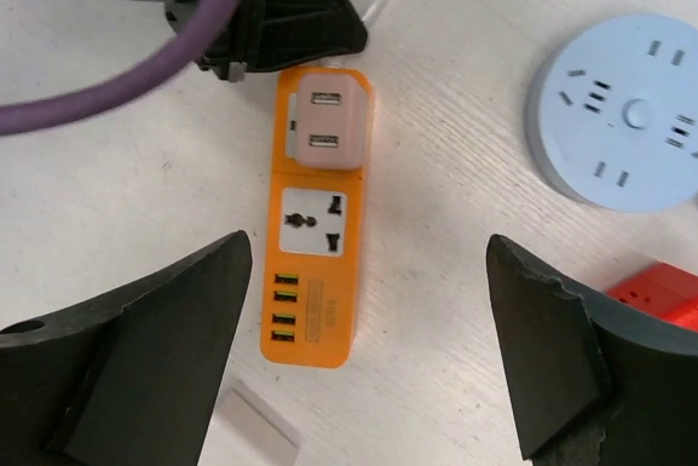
If the light blue round socket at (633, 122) and the orange power strip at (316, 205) swapped places, would the light blue round socket end up farther left in the picture? yes
Would cropping away the left half of the photo leave the light blue round socket in it? yes
Which of the orange power strip or the light blue round socket survives longer if the picture is cropped upward from its bottom? the light blue round socket
